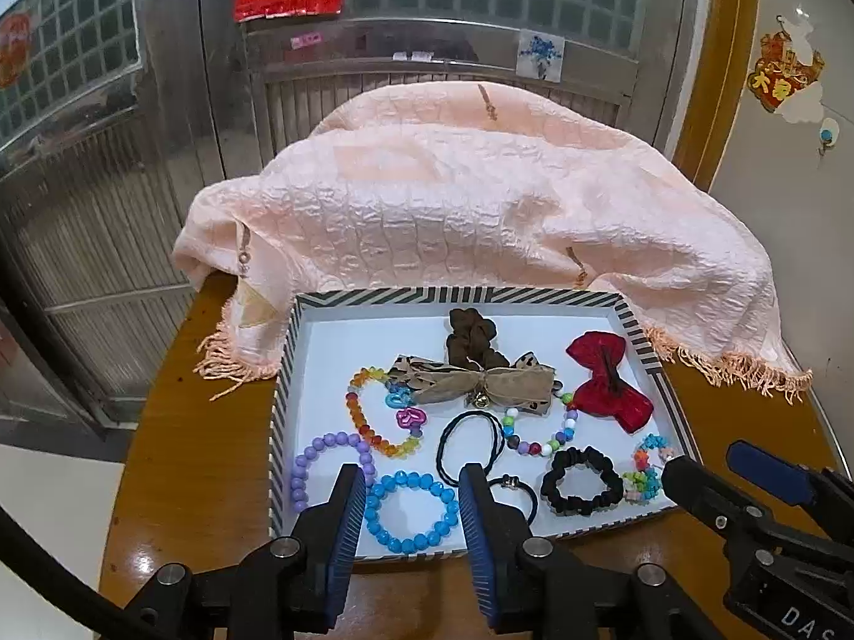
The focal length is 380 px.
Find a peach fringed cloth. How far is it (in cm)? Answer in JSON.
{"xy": [429, 181], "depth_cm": 33.3}
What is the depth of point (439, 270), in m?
0.38
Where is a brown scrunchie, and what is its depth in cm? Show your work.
Pixel: (470, 336)
Opposite edges: (446, 342), (495, 336)
Span in the image = √((495 - 446)² + (342 - 336)²) = 49 px
True span ≈ 4.5 cm
Distance = focal length · true span / span in the image = 380 · 4.5 / 49 = 34.9 cm
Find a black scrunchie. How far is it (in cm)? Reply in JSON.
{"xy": [567, 457], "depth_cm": 27.6}
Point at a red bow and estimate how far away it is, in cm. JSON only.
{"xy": [605, 395], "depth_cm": 31.1}
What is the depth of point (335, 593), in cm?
7.4
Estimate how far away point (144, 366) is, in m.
0.95
